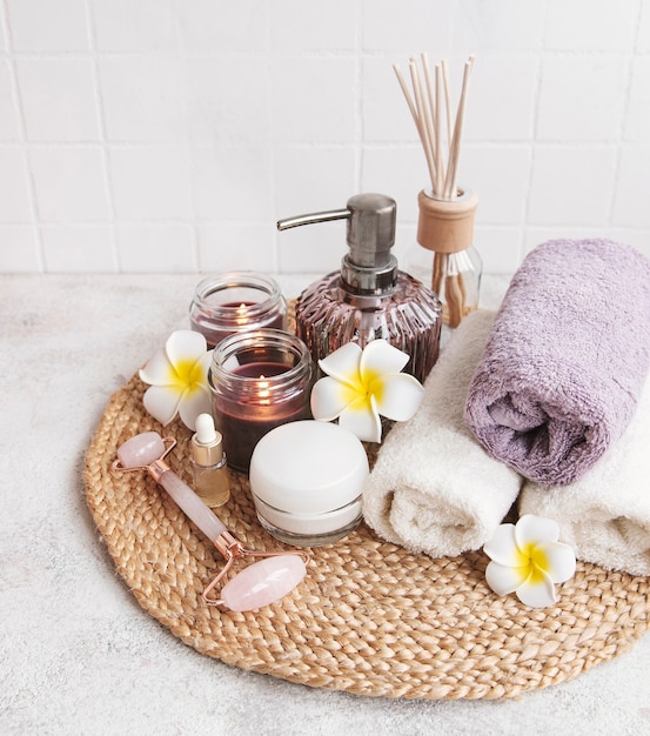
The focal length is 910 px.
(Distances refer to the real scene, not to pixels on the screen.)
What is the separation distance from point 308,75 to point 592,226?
415mm

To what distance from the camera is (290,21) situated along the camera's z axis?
107 centimetres

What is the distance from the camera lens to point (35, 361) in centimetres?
106

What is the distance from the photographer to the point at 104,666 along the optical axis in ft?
2.28

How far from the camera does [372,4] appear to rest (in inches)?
41.5

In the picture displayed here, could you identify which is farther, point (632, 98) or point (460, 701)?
point (632, 98)

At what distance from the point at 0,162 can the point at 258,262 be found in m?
0.35

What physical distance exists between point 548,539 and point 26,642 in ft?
1.37

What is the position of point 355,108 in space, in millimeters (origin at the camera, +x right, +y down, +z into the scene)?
(37, -317, 1117)

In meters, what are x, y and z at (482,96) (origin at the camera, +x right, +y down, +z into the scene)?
(0.19, -0.33, 1.10)

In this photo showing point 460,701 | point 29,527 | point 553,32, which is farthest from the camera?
point 553,32

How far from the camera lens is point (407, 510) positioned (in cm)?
76

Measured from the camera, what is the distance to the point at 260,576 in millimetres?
721

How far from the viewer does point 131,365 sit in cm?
106

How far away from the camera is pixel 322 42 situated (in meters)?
1.08

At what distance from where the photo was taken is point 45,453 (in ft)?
3.01

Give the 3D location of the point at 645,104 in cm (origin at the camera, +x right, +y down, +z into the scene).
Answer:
(39, -32, 110)

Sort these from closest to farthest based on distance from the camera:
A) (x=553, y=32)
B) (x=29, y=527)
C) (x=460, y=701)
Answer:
(x=460, y=701) < (x=29, y=527) < (x=553, y=32)

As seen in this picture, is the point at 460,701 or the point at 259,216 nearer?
the point at 460,701

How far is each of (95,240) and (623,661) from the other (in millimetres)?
846

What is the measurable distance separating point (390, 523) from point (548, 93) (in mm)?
602

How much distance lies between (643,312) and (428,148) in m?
0.28

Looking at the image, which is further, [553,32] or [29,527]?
[553,32]
